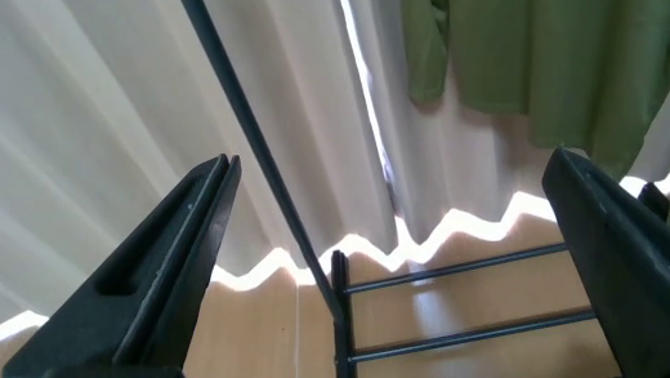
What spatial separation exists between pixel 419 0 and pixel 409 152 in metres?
0.289

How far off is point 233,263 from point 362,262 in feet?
1.018

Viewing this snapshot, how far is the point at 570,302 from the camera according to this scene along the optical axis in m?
0.825

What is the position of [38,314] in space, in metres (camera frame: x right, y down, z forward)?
(-0.804, 0.339, 1.191)

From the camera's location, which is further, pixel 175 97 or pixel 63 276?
pixel 63 276

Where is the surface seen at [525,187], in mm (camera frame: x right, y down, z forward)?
(423, -4, 923)

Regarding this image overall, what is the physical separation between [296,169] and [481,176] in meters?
0.386

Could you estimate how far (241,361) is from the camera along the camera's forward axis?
933 millimetres

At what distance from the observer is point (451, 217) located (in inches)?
39.60

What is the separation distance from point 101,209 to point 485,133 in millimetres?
782

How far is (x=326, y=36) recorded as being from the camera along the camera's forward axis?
0.655m

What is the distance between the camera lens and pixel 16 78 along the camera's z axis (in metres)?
0.707

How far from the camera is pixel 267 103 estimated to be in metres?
0.764

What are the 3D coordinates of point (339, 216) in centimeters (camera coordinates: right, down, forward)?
(1.0, 6.3, 101.8)

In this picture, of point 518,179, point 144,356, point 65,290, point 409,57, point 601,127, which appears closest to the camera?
point 144,356

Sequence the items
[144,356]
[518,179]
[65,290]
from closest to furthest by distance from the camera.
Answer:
[144,356] < [518,179] < [65,290]

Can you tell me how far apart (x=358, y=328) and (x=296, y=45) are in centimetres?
58.6

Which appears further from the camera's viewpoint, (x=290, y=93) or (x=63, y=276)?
(x=63, y=276)

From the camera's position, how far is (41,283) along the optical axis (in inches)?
42.84

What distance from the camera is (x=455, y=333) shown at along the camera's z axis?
849 mm

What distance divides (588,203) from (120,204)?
0.941 m

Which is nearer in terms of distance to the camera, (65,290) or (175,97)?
(175,97)

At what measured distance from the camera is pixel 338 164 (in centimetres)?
88.3
